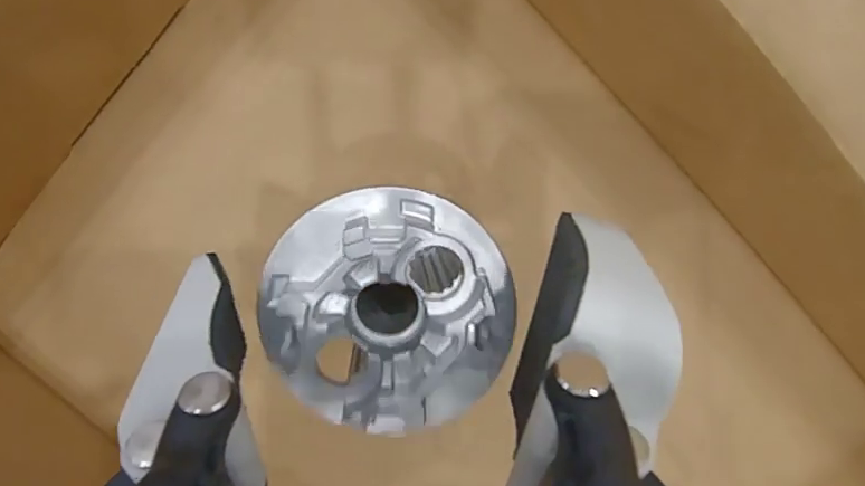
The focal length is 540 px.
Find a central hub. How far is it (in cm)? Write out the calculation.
Position in the image: (385, 320)
Edges: (352, 305), (420, 319)
Size in pixels = √((420 − 352)² + (319 − 305)²) = 69 px
True size ≈ 1.4 cm
Distance = focal length × true size ÷ size in pixels = 540 × 1.4 ÷ 69 = 11.0 cm
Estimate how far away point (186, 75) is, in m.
0.16
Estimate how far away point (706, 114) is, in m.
0.13
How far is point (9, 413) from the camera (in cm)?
17.1
